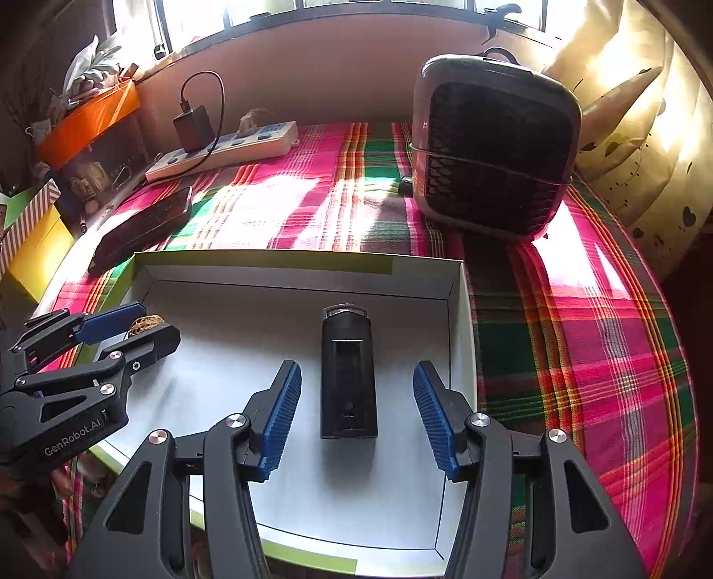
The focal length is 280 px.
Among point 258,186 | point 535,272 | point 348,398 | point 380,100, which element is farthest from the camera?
point 380,100

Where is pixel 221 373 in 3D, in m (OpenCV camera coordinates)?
(-0.078, 0.044, 0.144)

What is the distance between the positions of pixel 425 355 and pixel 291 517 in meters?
0.11

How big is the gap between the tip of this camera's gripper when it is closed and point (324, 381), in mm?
17

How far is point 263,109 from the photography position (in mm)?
335

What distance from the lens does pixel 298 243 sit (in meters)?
0.20

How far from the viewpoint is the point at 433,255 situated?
18.6 centimetres

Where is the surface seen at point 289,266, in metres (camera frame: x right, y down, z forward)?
(-0.038, -0.019, 0.157)

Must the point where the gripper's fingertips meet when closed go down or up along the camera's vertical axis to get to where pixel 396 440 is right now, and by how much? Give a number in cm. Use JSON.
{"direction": "down", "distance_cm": 3.2}

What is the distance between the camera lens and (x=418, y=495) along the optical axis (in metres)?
0.10

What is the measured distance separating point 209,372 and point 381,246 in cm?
14.3

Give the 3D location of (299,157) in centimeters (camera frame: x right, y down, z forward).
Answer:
(-6.7, -17.3, 30.0)

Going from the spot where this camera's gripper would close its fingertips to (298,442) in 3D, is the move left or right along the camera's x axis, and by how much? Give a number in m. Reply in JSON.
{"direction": "left", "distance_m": 0.029}

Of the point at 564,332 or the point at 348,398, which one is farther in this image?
the point at 564,332

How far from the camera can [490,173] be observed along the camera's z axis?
147mm

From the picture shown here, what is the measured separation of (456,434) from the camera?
7.0 centimetres

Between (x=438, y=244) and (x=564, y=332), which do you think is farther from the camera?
(x=438, y=244)

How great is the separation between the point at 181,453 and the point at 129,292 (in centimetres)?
17.2

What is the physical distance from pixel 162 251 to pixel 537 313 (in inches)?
10.45

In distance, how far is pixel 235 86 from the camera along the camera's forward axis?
0.35 metres

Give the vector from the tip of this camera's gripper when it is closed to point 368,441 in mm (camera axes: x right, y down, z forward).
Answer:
(6, 32, -10)

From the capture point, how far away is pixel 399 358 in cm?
14.3

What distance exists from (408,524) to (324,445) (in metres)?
0.06

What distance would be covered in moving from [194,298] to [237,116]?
415 mm

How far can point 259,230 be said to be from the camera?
21.7 cm

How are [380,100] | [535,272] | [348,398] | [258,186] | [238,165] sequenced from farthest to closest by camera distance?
[380,100], [238,165], [258,186], [535,272], [348,398]

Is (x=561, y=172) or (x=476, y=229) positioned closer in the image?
(x=561, y=172)
